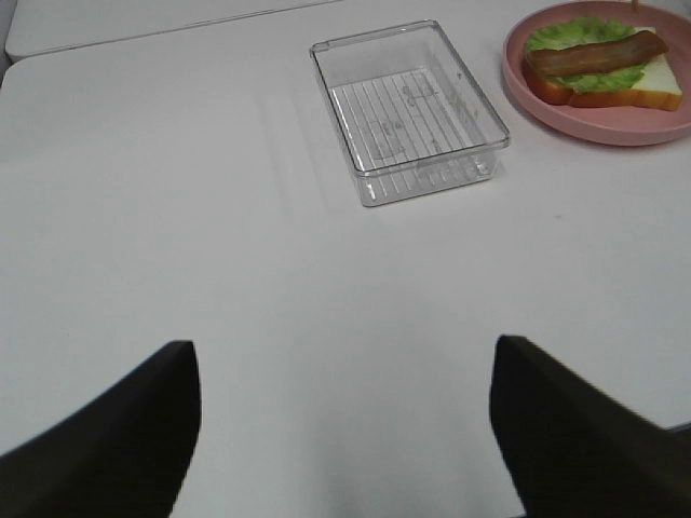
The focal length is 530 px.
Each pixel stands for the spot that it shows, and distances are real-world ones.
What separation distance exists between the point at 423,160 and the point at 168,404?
356 millimetres

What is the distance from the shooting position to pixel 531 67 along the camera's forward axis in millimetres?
524

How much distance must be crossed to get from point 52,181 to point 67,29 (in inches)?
10.72

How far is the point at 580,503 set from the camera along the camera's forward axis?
82mm

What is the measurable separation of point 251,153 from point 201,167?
0.049m

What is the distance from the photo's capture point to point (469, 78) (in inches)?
19.22

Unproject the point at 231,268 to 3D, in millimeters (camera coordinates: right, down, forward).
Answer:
(-91, 26, 434)

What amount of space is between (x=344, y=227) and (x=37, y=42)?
19.13 inches

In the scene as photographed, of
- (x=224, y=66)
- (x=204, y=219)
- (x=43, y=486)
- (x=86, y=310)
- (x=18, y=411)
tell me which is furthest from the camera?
(x=224, y=66)

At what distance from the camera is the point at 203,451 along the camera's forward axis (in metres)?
0.346

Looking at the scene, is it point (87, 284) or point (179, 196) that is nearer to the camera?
point (87, 284)

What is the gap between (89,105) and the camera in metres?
0.576

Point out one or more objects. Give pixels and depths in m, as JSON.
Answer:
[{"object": "plate", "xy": [605, 120], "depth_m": 0.506}]

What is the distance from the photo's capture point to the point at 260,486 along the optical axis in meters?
0.331

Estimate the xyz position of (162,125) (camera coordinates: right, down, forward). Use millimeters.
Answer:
(-185, -113, 549)

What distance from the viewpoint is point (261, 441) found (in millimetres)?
347

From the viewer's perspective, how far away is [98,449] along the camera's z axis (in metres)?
0.076

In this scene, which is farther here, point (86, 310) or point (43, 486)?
point (86, 310)
